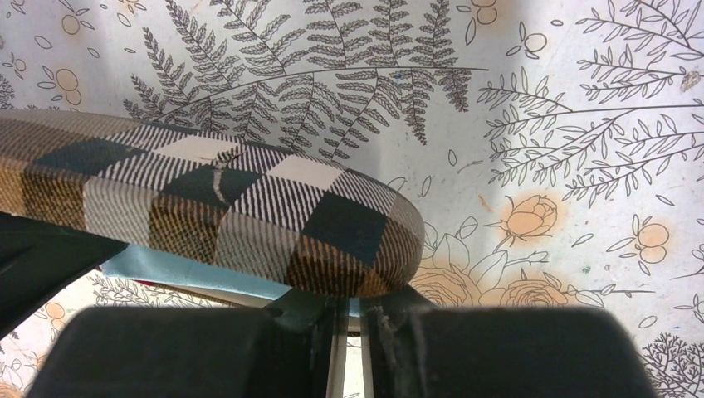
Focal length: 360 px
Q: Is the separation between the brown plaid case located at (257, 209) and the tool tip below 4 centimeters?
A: Nope
